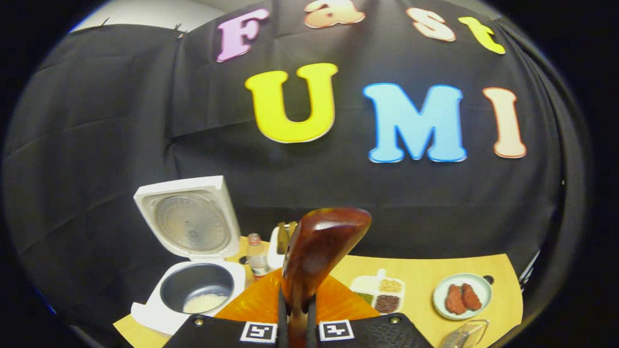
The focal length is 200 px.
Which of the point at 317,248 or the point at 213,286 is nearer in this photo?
the point at 317,248

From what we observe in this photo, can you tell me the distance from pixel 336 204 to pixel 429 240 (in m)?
0.412

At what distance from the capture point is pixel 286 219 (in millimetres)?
772

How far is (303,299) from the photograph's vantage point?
84 mm

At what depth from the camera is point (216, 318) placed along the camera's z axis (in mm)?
57

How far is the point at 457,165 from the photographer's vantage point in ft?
1.864

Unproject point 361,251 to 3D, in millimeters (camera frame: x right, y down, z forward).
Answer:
(211, 346, 718)

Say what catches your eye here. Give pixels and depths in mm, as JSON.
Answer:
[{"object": "open rice cooker", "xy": [188, 280], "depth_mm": 382}]

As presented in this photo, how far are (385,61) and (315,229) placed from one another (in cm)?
73.9

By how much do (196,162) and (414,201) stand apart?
3.099 feet

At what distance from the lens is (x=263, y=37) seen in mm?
632

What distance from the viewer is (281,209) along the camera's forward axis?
769 millimetres

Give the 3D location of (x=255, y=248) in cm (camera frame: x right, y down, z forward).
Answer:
(-13.2, 20.7, 44.7)

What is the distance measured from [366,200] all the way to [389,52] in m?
0.628

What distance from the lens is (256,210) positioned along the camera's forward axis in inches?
31.37

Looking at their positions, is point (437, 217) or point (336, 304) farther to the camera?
point (437, 217)

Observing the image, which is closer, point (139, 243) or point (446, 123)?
point (446, 123)

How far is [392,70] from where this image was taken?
564 mm
